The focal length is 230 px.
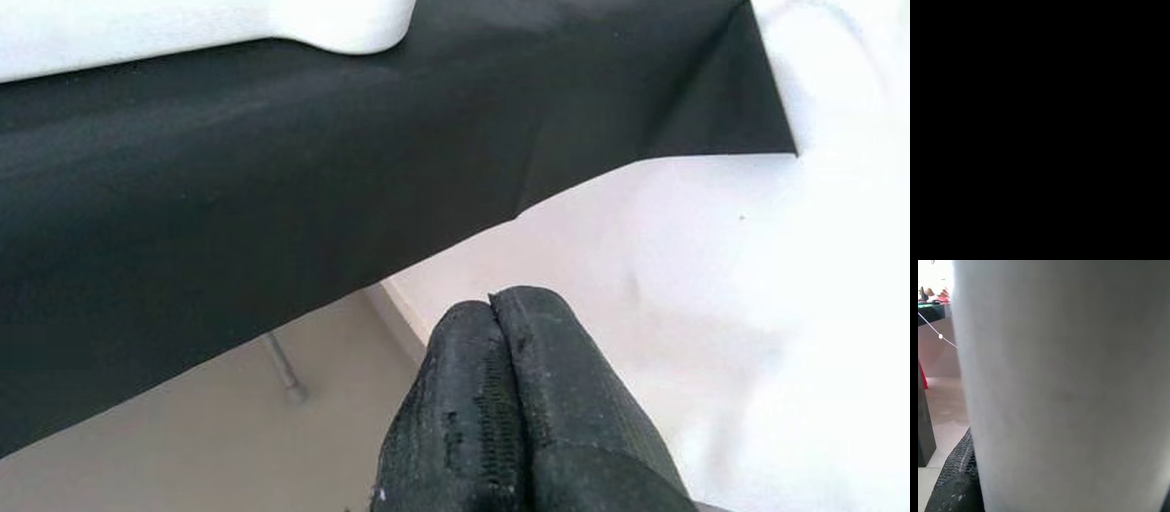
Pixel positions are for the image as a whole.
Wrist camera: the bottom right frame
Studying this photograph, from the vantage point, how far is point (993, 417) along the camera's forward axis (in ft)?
0.185

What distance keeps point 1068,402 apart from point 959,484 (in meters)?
0.036

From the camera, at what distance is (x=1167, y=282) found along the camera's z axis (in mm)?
42

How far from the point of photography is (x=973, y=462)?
0.065 m

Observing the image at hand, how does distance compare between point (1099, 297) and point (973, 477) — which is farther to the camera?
point (973, 477)

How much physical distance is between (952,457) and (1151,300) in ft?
0.212

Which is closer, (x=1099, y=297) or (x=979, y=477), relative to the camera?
(x=1099, y=297)

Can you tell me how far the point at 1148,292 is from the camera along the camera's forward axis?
0.042 m

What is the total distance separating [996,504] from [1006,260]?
58mm

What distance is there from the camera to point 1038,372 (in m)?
0.048

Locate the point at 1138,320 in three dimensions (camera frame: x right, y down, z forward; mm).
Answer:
(17, -12, 43)

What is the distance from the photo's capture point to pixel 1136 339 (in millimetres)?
45

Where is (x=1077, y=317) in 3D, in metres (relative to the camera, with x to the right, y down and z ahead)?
(0.006, -0.013, 0.043)

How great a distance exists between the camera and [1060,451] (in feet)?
0.179

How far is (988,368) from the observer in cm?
5.2
